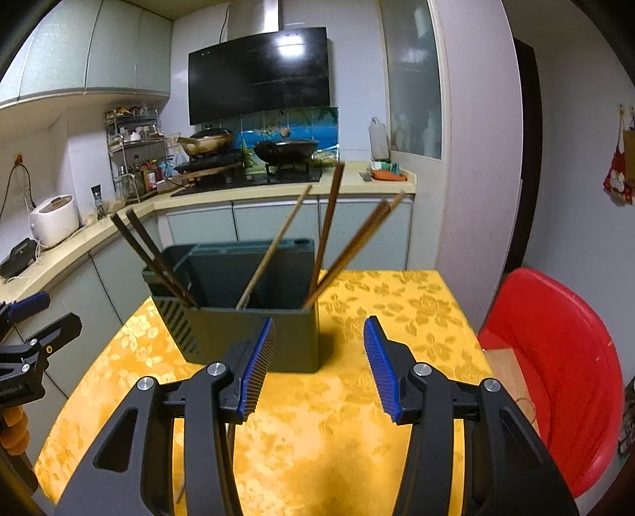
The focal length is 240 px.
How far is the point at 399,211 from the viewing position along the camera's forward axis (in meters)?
0.944

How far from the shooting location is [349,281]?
50.5cm

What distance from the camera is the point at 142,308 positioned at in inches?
17.10

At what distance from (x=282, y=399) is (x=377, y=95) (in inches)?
59.75

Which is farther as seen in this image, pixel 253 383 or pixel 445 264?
pixel 445 264

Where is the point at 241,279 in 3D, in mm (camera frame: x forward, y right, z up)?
(285, -90, -19)

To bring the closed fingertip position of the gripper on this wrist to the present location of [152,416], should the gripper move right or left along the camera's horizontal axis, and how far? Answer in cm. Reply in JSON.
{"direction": "left", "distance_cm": 5.1}

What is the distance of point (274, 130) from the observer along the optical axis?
4.264 feet

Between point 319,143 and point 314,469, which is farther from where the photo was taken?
point 319,143

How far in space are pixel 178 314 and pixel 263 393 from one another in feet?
0.486

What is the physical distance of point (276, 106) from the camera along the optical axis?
112.5 cm

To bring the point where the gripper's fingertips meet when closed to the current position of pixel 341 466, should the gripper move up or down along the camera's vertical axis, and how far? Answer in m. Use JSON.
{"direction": "down", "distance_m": 0.175}

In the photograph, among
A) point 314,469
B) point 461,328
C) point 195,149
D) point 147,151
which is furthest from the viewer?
point 147,151

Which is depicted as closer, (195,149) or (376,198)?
(376,198)

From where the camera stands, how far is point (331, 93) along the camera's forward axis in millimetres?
1174

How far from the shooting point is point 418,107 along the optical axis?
2.466ft

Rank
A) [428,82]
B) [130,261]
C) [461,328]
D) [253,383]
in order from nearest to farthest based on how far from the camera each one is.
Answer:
[253,383]
[461,328]
[428,82]
[130,261]

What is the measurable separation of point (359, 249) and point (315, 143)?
39.84 inches

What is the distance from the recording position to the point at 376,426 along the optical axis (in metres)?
0.229

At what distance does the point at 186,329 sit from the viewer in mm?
280

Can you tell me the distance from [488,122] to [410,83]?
0.452 meters

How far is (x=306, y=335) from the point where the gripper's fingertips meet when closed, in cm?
14.7

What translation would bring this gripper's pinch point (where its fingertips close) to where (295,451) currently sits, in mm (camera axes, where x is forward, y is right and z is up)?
(78, -24, -167)

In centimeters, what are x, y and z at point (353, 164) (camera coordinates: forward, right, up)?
(136.8, 21.6, 59.0)

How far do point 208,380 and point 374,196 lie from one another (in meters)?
0.948

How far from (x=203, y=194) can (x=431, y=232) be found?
925 mm

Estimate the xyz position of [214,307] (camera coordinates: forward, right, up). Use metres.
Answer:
(0.304, -0.138, -0.058)
